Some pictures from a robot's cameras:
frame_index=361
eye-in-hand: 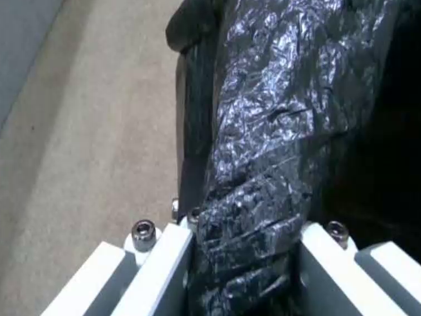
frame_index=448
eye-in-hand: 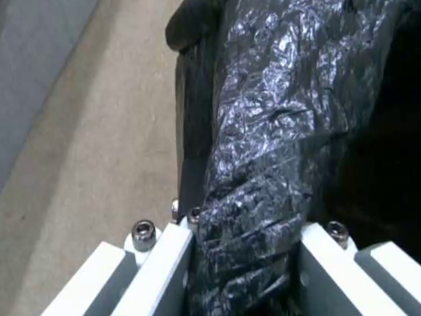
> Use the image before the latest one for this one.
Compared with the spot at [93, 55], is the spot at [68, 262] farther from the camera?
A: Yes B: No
B
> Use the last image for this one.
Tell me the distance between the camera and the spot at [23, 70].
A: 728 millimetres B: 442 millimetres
B
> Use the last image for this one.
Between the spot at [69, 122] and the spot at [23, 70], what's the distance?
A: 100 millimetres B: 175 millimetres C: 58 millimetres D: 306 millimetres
A
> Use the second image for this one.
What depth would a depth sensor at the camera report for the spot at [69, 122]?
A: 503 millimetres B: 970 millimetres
A
